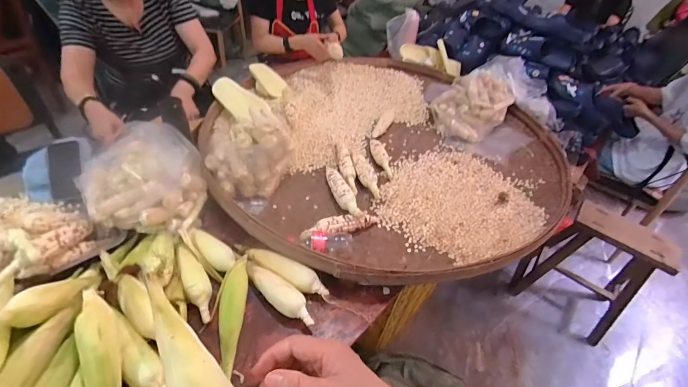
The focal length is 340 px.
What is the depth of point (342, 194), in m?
0.98
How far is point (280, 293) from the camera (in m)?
0.74
